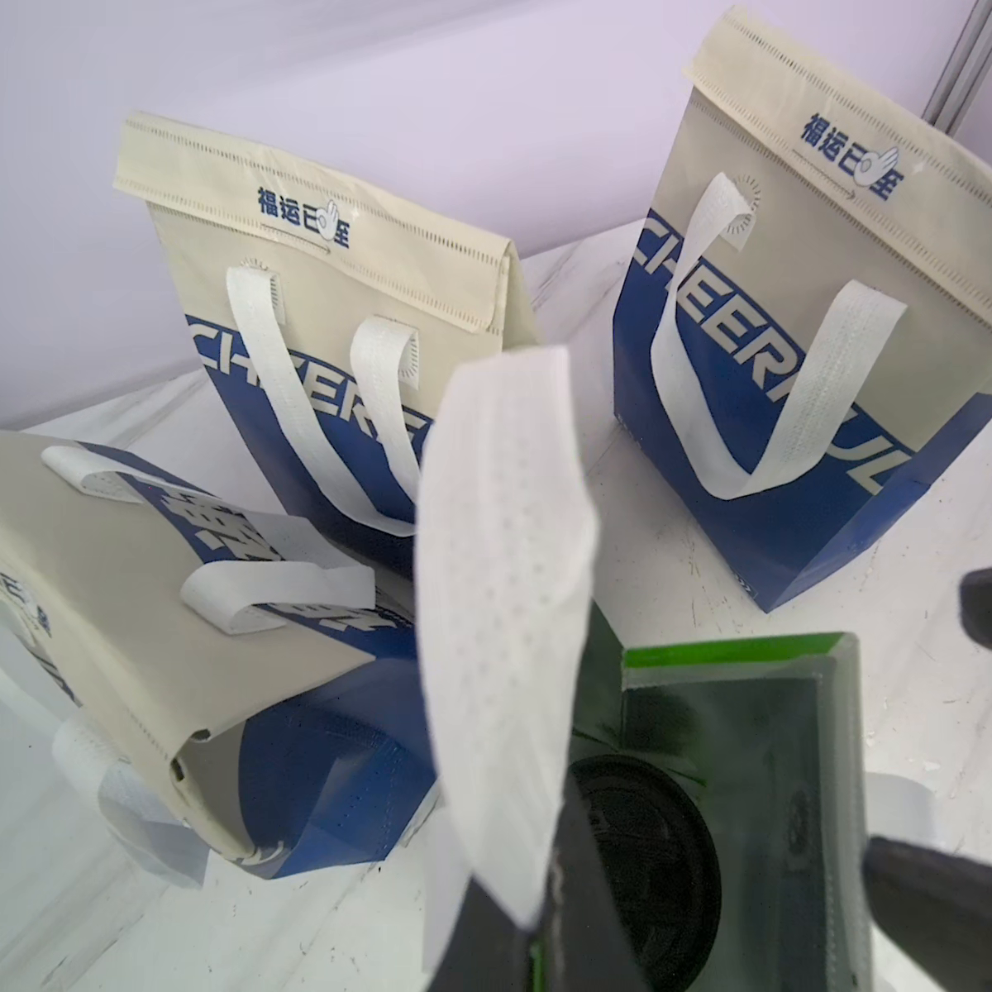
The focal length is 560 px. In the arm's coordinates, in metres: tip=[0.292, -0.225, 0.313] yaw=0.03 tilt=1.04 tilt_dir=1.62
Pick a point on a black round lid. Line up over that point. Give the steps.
Black round lid: pixel (651, 835)
Spot straight below the gripper: (543, 804)
Gap right in the image ≈ 0.037 m
Gap up in the image ≈ 0.003 m
Image right, in the arm's axes = (cos(yaw), sin(yaw)) = (cos(0.03), sin(0.03)) = (1.000, 0.030)
Image up, in the arm's axes = (-sin(yaw), cos(yaw)) = (-0.030, 1.000)
Move = gap right × image right + gap up × image up = 0.037 × (1.000, 0.030) + 0.003 × (-0.030, 1.000) = (0.037, 0.004) m
Target = tip + move = (0.292, -0.225) + (0.037, 0.004) = (0.329, -0.221) m
Length of the move = √(0.037² + 0.004²) = 0.037 m
Lined up before moving (within 0.02 m)? 0.037 ≥ 0.02, so no
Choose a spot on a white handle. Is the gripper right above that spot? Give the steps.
White handle: pixel (861, 318)
Spot straight below the gripper: (543, 804)
Gap right in the image ≈ 0.129 m
Gap up in the image ≈ 0.168 m
Image right, in the arm's axes = (cos(yaw), sin(yaw)) = (cos(0.03), sin(0.03)) = (1.000, 0.030)
Image up, in the arm's axes = (-sin(yaw), cos(yaw)) = (-0.030, 1.000)
Move = gap right × image right + gap up × image up = 0.129 × (1.000, 0.030) + 0.168 × (-0.030, 1.000) = (0.124, 0.172) m
Target = tip + move = (0.292, -0.225) + (0.124, 0.172) = (0.416, -0.053) m
Length of the move = √(0.124² + 0.172²) = 0.212 m
Lined up (within 0.02 m)? 0.212 ≥ 0.02, so no
